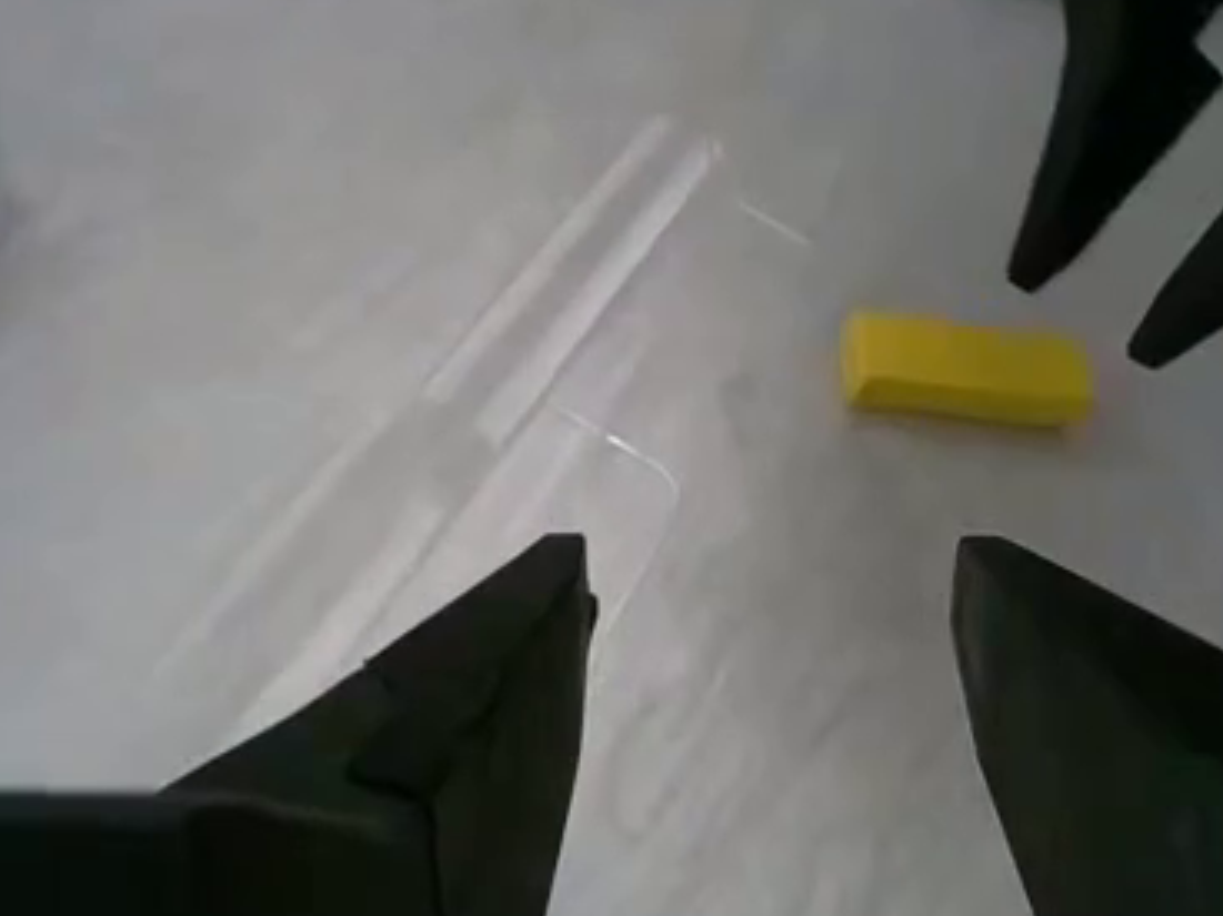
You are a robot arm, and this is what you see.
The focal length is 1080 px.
For a two-finger grasp, how wide is the long yellow block at pixel 968,368? -> ~1.2 in
i need the depth for the long yellow block at pixel 968,368 -> ~12.7 in
So how long's the long yellow block at pixel 968,368? -> ~3.1 in
